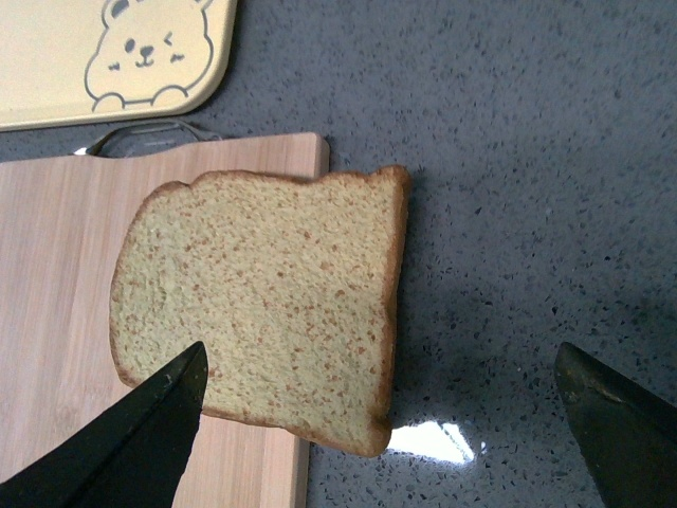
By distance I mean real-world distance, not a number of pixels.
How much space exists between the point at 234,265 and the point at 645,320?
0.541 feet

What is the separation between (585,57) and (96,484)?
22.0 cm

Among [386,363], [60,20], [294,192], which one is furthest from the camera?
[60,20]

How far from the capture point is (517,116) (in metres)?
0.184

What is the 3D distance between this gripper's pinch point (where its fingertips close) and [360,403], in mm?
66

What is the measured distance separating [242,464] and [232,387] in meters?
0.038

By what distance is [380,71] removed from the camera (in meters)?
0.211

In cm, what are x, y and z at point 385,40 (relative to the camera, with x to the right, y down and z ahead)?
(2.4, -11.1, 21.3)

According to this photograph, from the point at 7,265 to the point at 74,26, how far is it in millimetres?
174

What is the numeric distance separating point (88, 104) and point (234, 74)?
112 mm

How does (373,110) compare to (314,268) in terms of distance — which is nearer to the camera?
(314,268)

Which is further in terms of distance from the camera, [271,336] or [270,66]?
[270,66]

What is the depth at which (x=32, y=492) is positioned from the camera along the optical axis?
0.192 feet

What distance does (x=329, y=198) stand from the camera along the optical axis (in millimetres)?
176

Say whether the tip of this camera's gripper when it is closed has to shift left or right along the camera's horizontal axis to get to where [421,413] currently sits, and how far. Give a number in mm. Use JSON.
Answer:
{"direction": "right", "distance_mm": 27}

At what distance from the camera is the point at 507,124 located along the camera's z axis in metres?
0.185

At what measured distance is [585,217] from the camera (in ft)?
0.552

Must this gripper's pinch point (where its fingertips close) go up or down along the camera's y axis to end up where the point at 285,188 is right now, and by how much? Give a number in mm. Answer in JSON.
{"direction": "up", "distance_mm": 53}

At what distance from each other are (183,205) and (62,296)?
0.340 ft

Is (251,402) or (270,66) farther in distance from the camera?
(270,66)

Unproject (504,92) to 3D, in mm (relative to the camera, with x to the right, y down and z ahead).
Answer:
(74, -75, 188)

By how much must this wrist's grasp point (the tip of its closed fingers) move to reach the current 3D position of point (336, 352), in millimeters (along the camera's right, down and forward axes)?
(-9, 14, 64)

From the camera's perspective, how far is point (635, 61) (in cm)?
17.2

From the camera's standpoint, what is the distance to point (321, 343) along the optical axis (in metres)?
0.167

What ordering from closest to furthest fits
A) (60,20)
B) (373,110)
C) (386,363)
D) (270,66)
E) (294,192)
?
(386,363) → (294,192) → (373,110) → (270,66) → (60,20)

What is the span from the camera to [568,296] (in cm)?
16.5

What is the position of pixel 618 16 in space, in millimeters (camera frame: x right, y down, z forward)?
(119, -103, 178)
